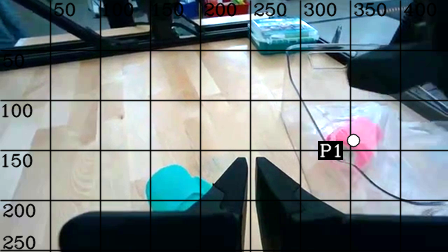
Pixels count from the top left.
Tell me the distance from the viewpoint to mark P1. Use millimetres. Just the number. 326
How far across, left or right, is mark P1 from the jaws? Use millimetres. 174 to the right
